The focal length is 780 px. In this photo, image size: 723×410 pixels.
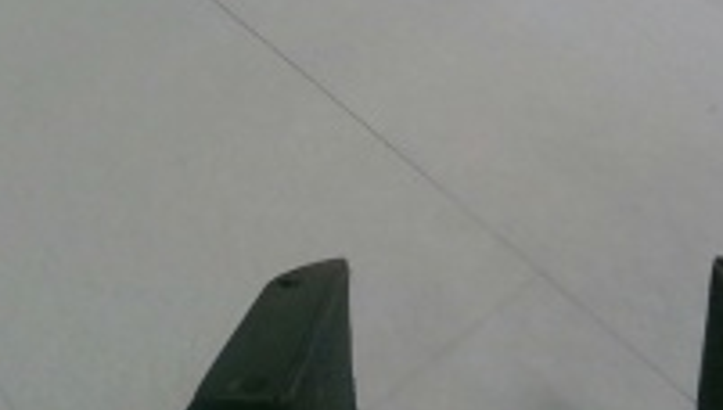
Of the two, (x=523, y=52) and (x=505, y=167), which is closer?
(x=505, y=167)

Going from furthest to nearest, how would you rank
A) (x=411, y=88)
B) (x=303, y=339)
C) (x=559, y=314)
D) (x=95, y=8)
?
(x=95, y=8), (x=411, y=88), (x=559, y=314), (x=303, y=339)

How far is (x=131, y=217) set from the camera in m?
0.177

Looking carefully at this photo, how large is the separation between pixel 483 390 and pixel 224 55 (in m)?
0.114

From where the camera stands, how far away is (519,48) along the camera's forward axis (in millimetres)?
194

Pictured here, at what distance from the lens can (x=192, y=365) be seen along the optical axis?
0.151 m

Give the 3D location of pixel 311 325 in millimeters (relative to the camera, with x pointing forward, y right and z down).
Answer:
(84, -5, 13)

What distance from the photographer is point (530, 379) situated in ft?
0.452

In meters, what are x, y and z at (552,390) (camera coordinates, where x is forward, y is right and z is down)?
(0.136, 0.034, 0.033)

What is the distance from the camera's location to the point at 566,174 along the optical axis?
0.167m

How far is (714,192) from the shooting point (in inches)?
6.20

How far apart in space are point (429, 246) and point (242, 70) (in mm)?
74

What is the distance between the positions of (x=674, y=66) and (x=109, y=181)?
0.439 ft

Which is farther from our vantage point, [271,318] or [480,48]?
[480,48]

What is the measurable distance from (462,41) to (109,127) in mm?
88

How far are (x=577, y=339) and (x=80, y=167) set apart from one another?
0.119 metres

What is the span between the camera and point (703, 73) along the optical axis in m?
0.180

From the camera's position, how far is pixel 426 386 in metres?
0.140

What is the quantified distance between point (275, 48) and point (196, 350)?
0.286ft

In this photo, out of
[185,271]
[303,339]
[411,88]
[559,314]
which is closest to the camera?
[303,339]

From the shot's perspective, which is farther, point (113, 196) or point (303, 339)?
point (113, 196)

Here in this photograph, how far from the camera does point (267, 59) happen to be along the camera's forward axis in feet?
0.672

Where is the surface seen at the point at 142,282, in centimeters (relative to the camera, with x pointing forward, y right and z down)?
(16.5, -4.4, 1.6)
